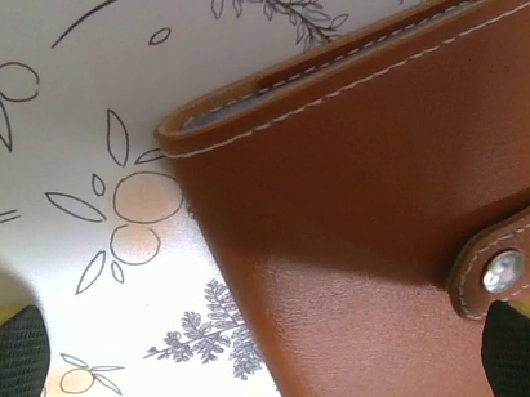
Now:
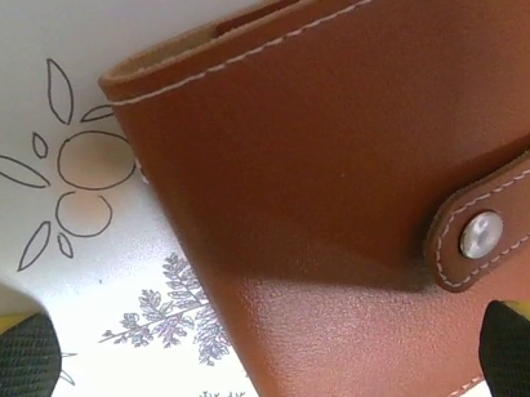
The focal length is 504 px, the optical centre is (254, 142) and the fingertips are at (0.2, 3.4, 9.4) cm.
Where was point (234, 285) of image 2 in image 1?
[268, 310]
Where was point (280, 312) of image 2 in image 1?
[311, 338]
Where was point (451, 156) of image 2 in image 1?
[477, 199]
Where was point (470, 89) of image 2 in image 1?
[495, 139]
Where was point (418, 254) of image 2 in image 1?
[442, 289]
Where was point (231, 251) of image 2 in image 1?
[266, 280]
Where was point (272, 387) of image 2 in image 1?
out of view
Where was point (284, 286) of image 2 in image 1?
[315, 315]
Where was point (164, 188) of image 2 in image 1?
[208, 227]
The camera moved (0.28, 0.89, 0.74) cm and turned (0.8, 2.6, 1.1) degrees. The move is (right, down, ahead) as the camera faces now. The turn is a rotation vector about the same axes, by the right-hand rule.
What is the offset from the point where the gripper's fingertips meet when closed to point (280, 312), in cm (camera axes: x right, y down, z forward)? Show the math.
In image 1: (311, 338)
Lens distortion: small
Corrected for the turn = (311, 338) rotated by (-0.8, -2.6, -1.1) degrees = (292, 344)
Shift in y = 344 - 312 = 32 px
Pixels from centre = 344 - 142 = 202 px
Depth = (focal length * move down - pixels from centre * move ahead) / shift = (504 * 0.89 - 202 * 0.74) / 32 = (448.56 - 149.48) / 32 = 299.08 / 32 = 9.3 cm
Right of the camera = (x - centre x) * depth / focal length = (280 - 254) * 9.3 / 504 = 0.5 cm
Down from the camera = (y - centre y) * depth / focal length = (312 - 142) * 9.3 / 504 = 3.1 cm
Offset = (right, down, depth) - fingertips = (0.5, 3.1, 9.3) - (0.2, 3.4, 9.4) = (0.3, -0.3, -0.1) cm
Between the fingers? yes
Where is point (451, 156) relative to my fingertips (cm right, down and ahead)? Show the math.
In image 1: (477, 199)
Lens distortion: small
Corrected for the turn = (477, 199) rotated by (-0.8, -2.6, -1.1) degrees = (452, 201)
Shift in y = 201 - 156 = 45 px
Pixels from centre = 201 - 142 = 59 px
Depth = (focal length * move down - pixels from centre * move ahead) / shift = (504 * 0.89 - 59 * 0.74) / 45 = (448.56 - 43.66) / 45 = 404.9 / 45 = 9.0 cm
Right of the camera = (x - centre x) * depth / focal length = (451 - 254) * 9.0 / 504 = 3.5 cm
Down from the camera = (y - centre y) * depth / focal length = (156 - 142) * 9.0 / 504 = 0.2 cm
Offset = (right, down, depth) - fingertips = (3.5, 0.2, 9.0) - (0.2, 3.4, 9.4) = (3.3, -3.2, -0.4) cm
Between the fingers? no
